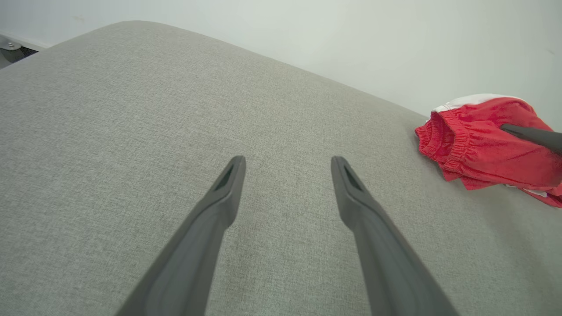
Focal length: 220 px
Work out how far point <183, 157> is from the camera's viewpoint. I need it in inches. 8.5 in
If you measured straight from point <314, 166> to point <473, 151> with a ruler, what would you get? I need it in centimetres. 21.4 cm
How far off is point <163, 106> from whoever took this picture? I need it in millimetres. 252 mm
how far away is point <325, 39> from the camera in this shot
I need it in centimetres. 50.1 cm
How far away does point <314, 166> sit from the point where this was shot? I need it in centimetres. 25.9 cm
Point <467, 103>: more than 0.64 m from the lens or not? No
